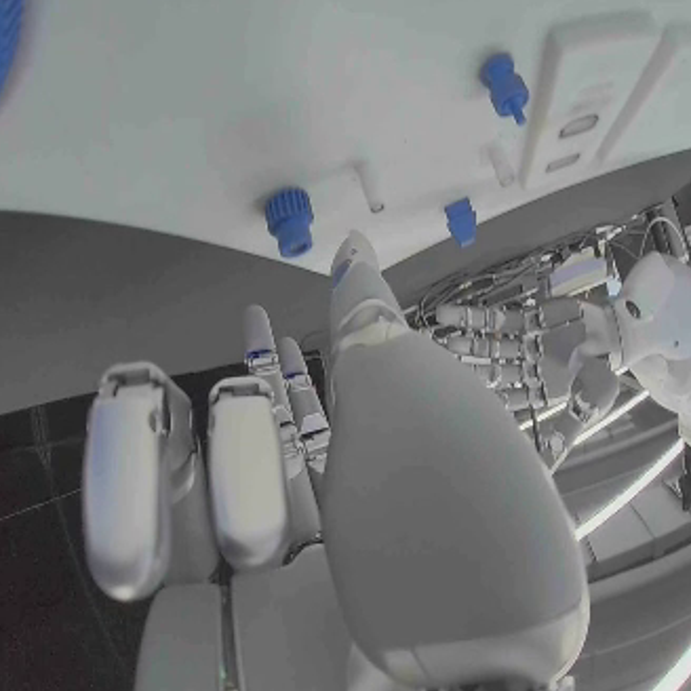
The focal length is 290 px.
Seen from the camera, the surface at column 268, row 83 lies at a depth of 2.8 in.
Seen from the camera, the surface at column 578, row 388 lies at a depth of 7.4 in.
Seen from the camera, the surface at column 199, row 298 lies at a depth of 7.9 in.
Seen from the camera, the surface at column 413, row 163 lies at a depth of 5.2 in.
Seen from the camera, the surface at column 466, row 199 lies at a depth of 7.0 in.
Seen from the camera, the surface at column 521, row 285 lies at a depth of 19.9 in.
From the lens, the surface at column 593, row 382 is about 7.2 in away.
